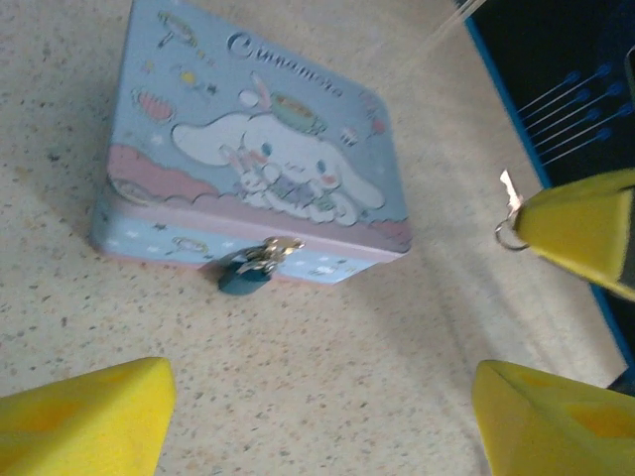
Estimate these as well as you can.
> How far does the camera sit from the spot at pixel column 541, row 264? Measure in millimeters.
Looks like 503 mm.
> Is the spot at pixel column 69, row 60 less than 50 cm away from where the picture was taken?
Yes
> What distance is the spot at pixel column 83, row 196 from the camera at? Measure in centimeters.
Somewhere near 21.3 cm.
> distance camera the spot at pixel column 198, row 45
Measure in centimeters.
Estimated at 20.2 cm.
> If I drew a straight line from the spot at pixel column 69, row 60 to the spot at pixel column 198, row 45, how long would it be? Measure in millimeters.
I get 100 mm.
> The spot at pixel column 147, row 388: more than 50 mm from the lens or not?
Yes
